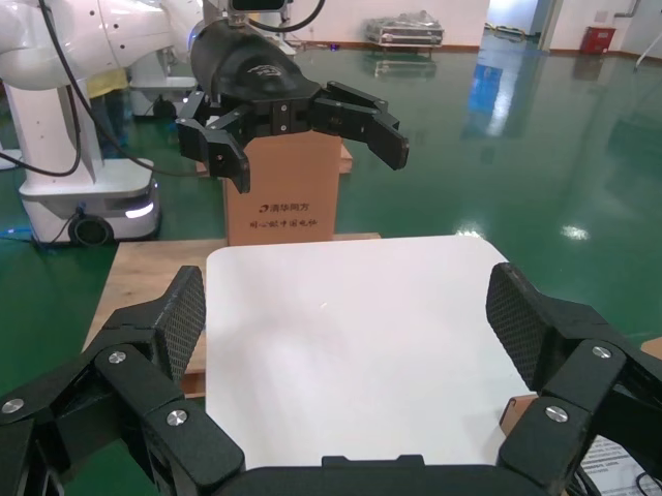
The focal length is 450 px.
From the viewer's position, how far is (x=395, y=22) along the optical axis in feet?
27.406

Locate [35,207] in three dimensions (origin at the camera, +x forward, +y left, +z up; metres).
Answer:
(2.343, 1.565, 0.216)

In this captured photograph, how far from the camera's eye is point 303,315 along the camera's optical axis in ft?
2.375

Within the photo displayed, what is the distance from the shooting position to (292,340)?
0.678 metres

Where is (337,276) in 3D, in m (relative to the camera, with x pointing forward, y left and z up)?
(0.816, -0.012, -0.052)

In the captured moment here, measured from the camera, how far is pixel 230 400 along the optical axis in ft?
1.908

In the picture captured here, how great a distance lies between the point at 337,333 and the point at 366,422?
162 millimetres

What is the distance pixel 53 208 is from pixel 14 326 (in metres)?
0.732

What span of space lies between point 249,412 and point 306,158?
1157 mm

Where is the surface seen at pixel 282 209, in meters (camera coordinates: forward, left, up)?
(1.704, 0.182, 0.146)

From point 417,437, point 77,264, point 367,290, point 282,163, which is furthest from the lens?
point 77,264

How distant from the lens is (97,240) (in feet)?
8.098

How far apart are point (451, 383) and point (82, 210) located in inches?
92.91

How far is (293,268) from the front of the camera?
833mm

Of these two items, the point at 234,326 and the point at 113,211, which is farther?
the point at 113,211

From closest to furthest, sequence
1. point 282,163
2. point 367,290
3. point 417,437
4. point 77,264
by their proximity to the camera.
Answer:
point 417,437 < point 367,290 < point 282,163 < point 77,264

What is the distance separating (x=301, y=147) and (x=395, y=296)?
93.1 cm

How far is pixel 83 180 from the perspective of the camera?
2.415 meters

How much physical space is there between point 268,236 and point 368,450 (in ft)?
4.277

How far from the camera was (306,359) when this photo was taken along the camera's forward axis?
64.6 cm

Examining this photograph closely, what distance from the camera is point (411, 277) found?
81.7 cm

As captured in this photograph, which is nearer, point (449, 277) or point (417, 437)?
point (417, 437)
